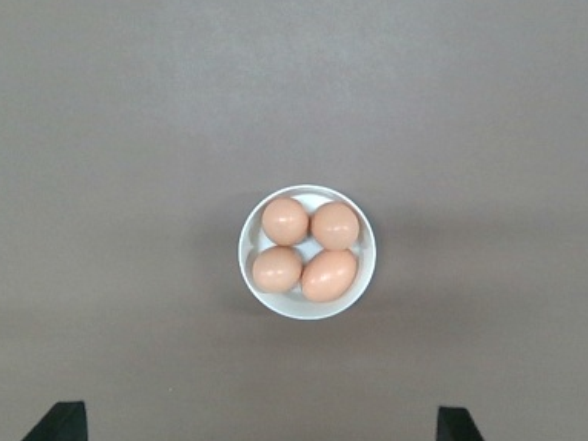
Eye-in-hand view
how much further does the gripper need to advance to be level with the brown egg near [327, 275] 34.9cm.
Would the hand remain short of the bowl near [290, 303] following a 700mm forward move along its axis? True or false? False.
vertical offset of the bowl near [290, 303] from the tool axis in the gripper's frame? 7.2cm down.
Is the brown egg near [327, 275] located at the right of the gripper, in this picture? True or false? True.
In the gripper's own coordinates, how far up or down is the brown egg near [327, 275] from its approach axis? 4.5cm down.
